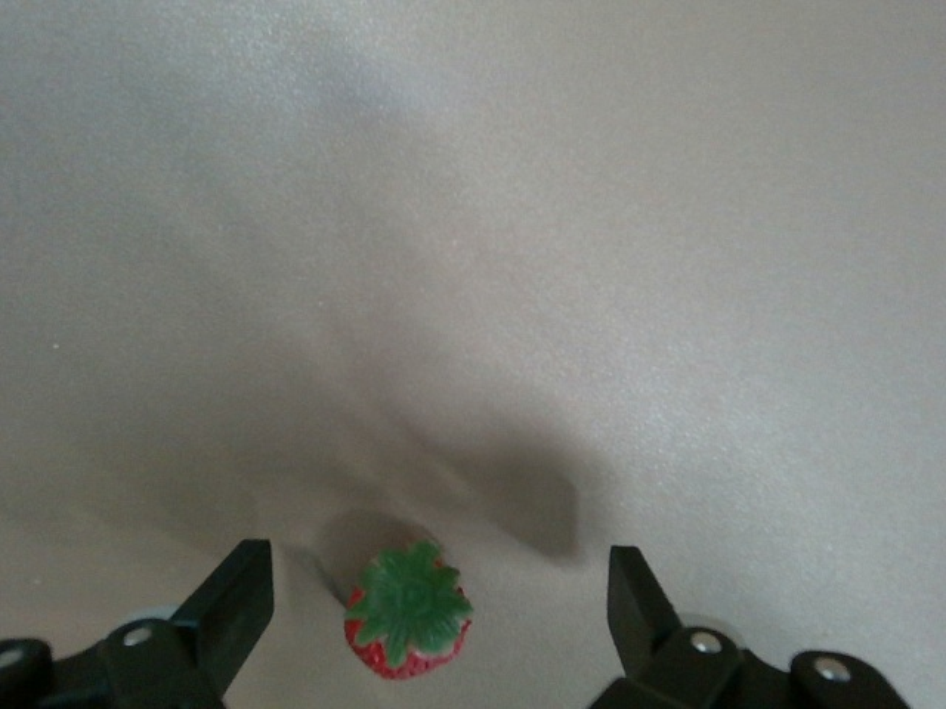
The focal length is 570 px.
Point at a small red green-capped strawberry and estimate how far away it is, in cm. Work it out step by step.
Position in the image: (408, 612)
Edges: (383, 551), (426, 671)
Span in pixels = √((426 − 383)² + (671 − 551)²) = 127 px
True span ≈ 3.1 cm
Depth = focal length × true span ÷ span in pixels = 570 × 3.1 ÷ 127 = 13.9 cm
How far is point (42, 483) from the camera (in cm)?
14.8
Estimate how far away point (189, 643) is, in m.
0.11
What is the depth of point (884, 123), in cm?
14.5
